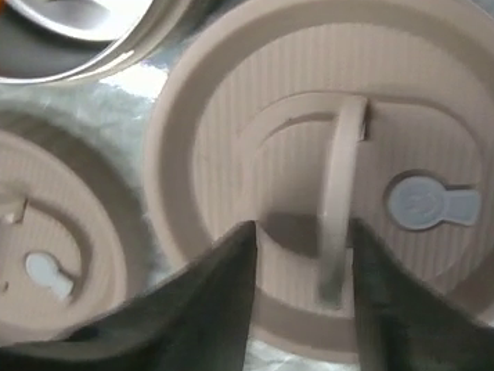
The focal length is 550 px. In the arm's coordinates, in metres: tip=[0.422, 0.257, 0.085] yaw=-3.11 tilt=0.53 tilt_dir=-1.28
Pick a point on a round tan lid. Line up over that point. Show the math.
Round tan lid: at (364, 94)
Where the gripper would land: (305, 227)
Gap right in the picture ≈ 0.015 m
Gap up in the picture ≈ 0.038 m
Picture right, in the arm's axes = (cos(yaw), sin(yaw)) = (cos(-3.11), sin(-3.11)) = (-1.000, -0.032)
Picture up, in the arm's axes = (-sin(yaw), cos(yaw)) = (0.032, -1.000)
Move = gap right × picture right + gap up × picture up = 0.015 × (-1.000, -0.032) + 0.038 × (0.032, -1.000) = (-0.014, -0.038) m
Goal = tip + move = (0.422, 0.257) + (-0.014, -0.038) = (0.408, 0.219) m
Distance to move = √((-0.014)² + (-0.038)²) = 0.040 m
Lined up before moving (within 0.02 m)? 0.040 ≥ 0.02, so no
